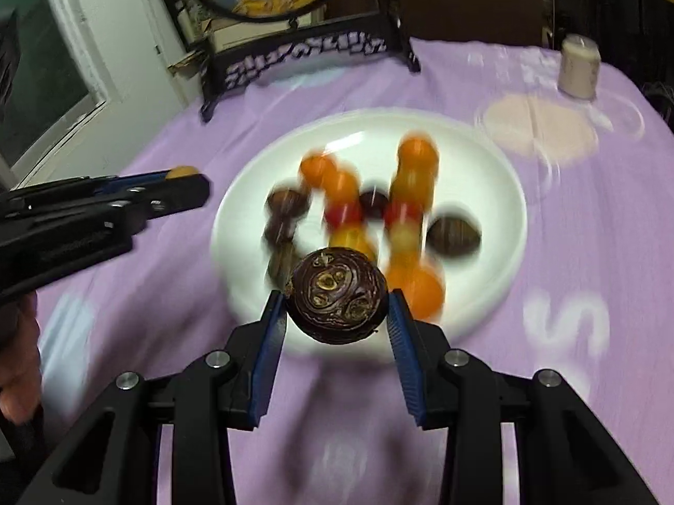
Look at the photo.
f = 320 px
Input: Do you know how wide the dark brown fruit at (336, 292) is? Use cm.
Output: 3.7 cm.
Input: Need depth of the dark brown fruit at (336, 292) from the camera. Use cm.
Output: 11.2 cm.
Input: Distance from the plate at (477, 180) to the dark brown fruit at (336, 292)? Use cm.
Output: 20.1 cm.
